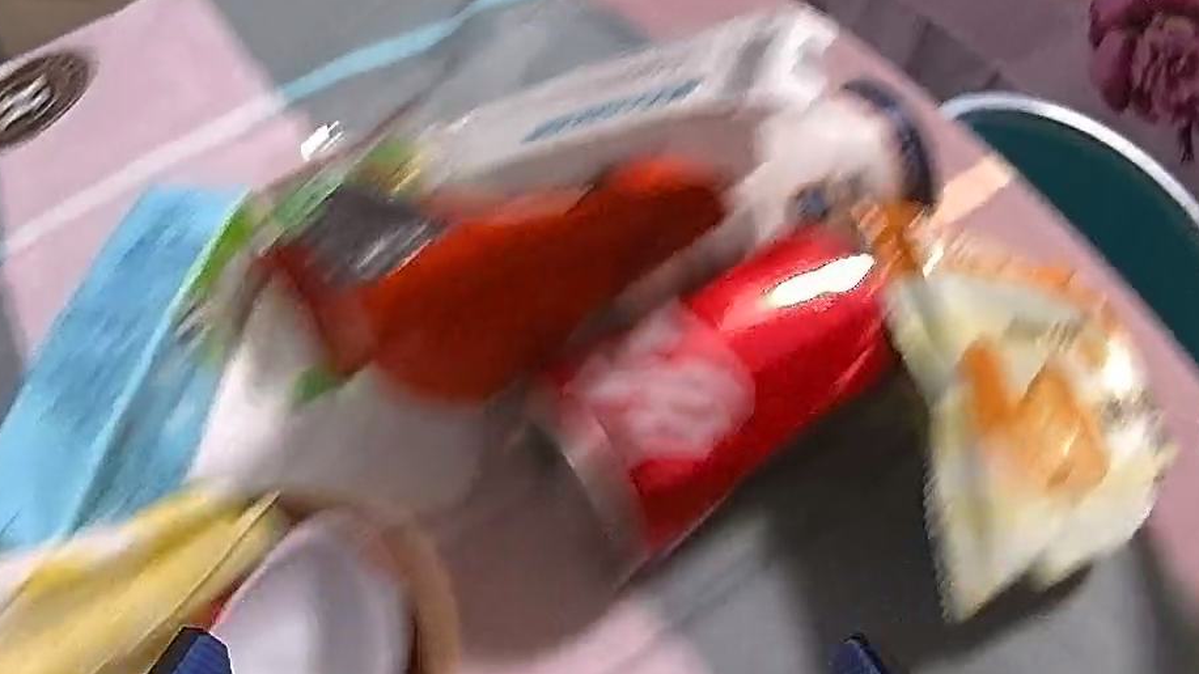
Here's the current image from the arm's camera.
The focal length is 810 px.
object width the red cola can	4.1 centimetres
